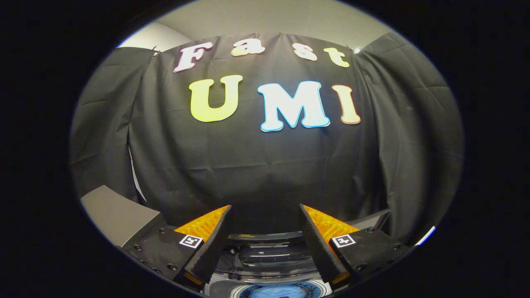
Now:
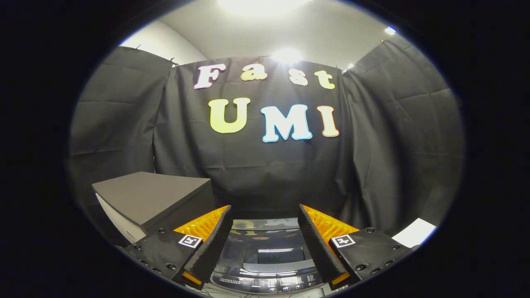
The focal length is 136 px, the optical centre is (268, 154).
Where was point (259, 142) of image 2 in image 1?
[257, 133]
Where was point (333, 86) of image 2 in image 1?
[348, 64]
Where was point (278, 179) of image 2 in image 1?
[284, 183]
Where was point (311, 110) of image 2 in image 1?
[325, 89]
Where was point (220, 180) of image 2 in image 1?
[207, 185]
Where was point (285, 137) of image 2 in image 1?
[292, 124]
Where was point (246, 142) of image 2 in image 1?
[238, 132]
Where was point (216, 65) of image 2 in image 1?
[202, 44]
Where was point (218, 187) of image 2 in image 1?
[205, 194]
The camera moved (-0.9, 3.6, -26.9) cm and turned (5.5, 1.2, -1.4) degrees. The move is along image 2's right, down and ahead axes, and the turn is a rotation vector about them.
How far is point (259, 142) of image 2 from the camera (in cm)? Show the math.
In image 1: (257, 133)
Lens distortion: small
With the camera's turn undone = (257, 133) rotated by (-5.5, -1.2, 1.4) degrees = (255, 146)
Parallax in x = 255 - 259 = -4 px, too small to triangulate
Depth ≈ 93.9 cm
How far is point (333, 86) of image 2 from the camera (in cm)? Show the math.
In image 1: (348, 64)
Lens distortion: too large to triangulate
Depth ≈ 103.0 cm
